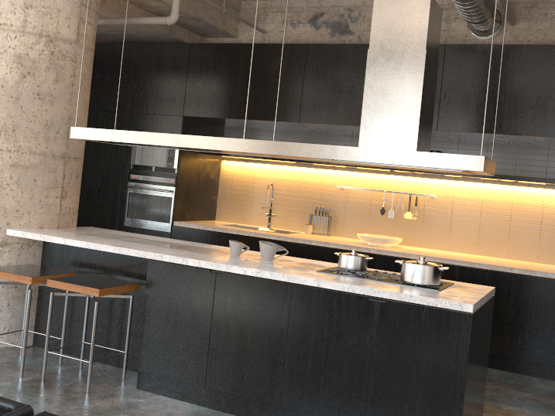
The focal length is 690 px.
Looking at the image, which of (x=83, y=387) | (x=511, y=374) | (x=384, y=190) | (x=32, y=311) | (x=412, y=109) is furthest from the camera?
(x=384, y=190)

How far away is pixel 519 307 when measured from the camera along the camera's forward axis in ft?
20.9

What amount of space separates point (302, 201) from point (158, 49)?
98.5 inches

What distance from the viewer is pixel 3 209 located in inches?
212

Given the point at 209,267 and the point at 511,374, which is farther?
the point at 511,374

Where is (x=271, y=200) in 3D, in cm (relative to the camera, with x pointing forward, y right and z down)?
(830, -8, -9)

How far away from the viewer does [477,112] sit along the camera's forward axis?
6518mm

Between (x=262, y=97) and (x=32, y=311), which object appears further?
(x=262, y=97)

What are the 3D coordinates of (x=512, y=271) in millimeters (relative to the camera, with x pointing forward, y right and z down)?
(6418, 2163, 579)

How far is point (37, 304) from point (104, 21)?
9.62 ft

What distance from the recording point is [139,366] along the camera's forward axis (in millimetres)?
4759

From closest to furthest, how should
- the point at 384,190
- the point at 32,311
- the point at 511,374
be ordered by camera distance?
the point at 32,311 < the point at 511,374 < the point at 384,190

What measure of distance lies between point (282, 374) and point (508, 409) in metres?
1.98

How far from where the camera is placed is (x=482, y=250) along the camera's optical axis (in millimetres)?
7476

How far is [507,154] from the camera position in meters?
7.37

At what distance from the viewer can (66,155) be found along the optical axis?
5.66m

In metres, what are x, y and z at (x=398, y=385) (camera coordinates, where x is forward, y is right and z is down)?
(4.03, 0.69, 1.02)

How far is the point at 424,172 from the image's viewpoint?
7333mm

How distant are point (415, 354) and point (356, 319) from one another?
15.3 inches

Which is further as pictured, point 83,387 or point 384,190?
point 384,190

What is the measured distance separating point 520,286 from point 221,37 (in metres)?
4.81

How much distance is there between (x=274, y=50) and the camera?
7386 mm

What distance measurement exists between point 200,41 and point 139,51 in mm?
1021
